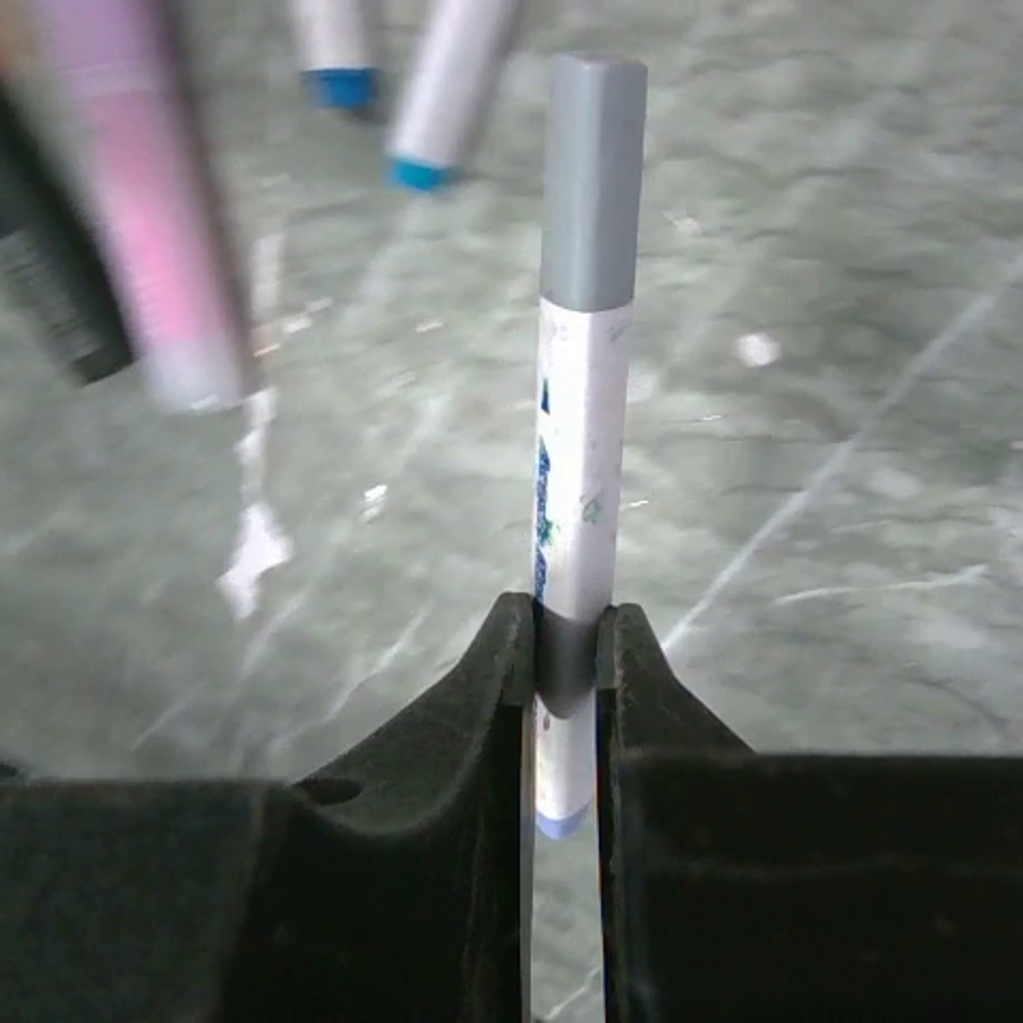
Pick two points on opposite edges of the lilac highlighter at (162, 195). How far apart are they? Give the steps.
Real span ≈ 2.6 cm
Endpoints: (96, 214), (205, 183)
Apparent span = √((205 - 96)² + (214 - 183)²) = 113 px
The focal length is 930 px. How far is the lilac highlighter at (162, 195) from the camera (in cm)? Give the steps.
Depth = focal length · real span / apparent span = 930 · 2.6 / 113 = 21.4 cm
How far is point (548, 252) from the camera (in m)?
0.12
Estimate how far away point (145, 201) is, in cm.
20.5
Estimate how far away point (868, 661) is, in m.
0.21
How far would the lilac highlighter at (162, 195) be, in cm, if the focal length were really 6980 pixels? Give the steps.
Depth = focal length · real span / apparent span = 6980 · 2.6 / 113 = 160.6 cm
